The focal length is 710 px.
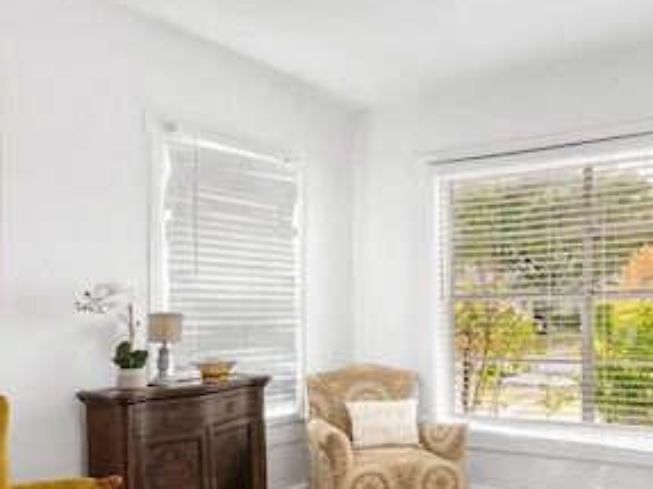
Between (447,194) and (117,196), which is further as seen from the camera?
(447,194)

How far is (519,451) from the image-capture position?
4219 mm

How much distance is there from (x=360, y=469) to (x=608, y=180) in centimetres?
221

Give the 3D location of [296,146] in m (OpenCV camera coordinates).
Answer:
(-0.17, -0.62, 4.78)

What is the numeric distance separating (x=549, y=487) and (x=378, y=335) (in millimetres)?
1582

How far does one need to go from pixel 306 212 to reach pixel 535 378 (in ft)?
6.07

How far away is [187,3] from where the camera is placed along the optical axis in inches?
147

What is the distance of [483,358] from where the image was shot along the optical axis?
4.55 metres

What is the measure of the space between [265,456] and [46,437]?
1145 mm

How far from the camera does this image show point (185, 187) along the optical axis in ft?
13.4

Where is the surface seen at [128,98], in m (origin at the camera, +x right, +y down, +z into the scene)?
(-0.97, -0.71, 3.85)

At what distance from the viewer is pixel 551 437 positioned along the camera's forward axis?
13.5 ft

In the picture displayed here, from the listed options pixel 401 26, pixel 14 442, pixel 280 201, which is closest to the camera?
pixel 14 442

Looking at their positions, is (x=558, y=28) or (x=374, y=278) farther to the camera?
(x=374, y=278)

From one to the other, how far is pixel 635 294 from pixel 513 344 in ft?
2.82

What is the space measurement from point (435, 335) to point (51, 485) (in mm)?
2662

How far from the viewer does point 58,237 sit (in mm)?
3496

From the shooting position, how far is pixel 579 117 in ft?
13.8

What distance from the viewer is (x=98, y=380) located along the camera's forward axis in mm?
3574

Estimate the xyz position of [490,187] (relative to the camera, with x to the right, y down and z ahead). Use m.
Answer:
(1.09, -0.37, 4.63)

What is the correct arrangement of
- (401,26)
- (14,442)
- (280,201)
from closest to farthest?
(14,442)
(401,26)
(280,201)

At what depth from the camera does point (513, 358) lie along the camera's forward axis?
14.5 feet

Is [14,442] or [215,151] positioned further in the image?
[215,151]
